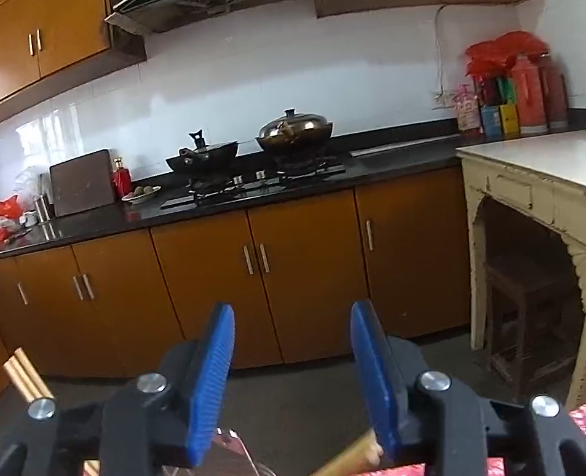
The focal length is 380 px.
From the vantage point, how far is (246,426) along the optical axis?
3.870 ft

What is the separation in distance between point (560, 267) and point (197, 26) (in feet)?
5.739

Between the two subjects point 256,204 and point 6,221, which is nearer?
point 256,204

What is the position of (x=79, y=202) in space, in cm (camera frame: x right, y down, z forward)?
(-108.2, -17.1, 169.6)

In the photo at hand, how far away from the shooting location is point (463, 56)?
5.026ft

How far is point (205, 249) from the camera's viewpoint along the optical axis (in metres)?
1.271

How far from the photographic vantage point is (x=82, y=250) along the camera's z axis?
4.210 feet

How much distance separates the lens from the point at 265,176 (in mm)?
1373

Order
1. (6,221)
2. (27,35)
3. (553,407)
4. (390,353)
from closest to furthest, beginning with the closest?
1. (553,407)
2. (390,353)
3. (27,35)
4. (6,221)

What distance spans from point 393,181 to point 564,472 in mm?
1199

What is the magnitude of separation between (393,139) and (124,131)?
1.292m

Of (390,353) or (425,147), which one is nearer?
(390,353)

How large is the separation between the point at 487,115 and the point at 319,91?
77.1 centimetres

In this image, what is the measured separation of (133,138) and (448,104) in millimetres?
1530

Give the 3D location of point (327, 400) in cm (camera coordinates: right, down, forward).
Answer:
(12.0, 57.2, 124.5)

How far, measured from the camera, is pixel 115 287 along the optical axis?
1327 mm

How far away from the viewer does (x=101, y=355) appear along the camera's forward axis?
1.442m

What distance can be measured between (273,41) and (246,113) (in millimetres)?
360

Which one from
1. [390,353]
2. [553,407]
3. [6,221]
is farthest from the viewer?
[6,221]

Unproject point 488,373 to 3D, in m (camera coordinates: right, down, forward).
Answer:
(0.677, 0.479, 1.132)

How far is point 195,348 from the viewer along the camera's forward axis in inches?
3.73

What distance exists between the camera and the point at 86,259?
1295mm

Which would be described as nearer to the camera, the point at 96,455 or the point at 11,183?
the point at 96,455
